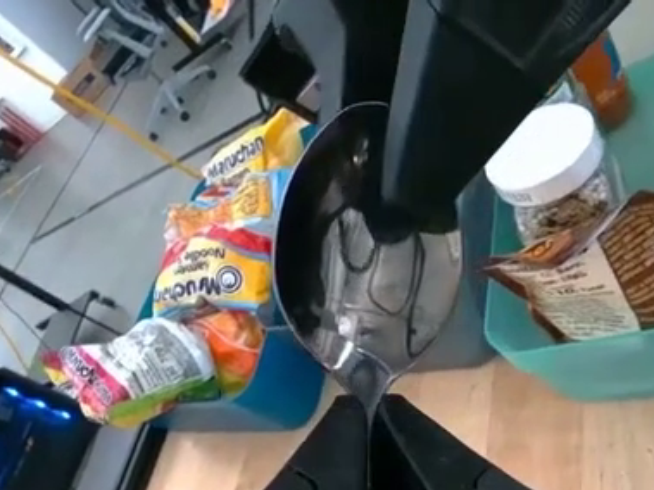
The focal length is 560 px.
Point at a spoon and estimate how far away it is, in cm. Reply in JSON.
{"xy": [366, 273], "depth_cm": 11.2}
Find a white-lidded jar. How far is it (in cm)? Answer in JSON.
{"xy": [554, 175], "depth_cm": 21.2}
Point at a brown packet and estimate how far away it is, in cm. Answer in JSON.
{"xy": [592, 275], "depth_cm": 19.5}
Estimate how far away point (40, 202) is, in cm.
522.5
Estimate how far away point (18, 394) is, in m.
2.353
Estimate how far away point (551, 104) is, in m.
0.238
